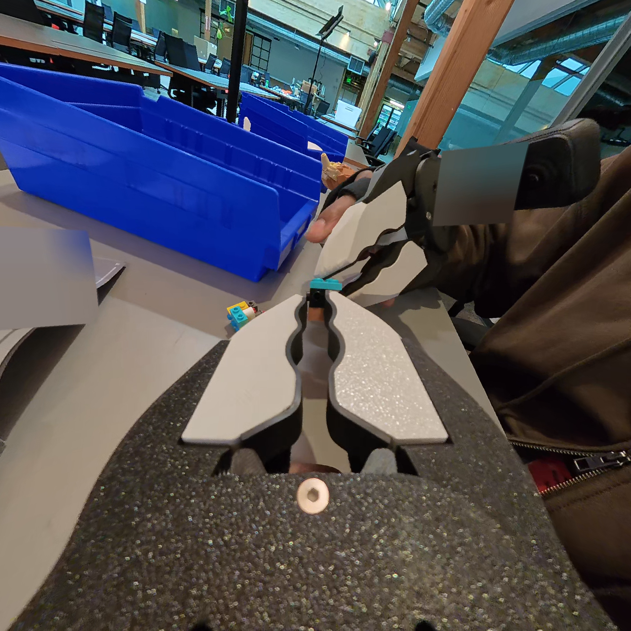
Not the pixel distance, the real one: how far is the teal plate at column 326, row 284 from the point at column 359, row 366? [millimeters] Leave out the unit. 58
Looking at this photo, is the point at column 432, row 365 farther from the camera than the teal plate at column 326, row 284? No
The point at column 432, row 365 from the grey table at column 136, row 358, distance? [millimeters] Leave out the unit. 187
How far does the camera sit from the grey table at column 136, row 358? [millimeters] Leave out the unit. 181
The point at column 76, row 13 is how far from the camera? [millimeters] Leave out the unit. 3740
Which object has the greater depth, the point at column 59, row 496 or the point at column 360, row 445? point at column 59, row 496
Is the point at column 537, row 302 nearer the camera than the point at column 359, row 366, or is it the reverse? point at column 359, row 366
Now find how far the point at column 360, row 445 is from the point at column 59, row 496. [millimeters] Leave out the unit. 146
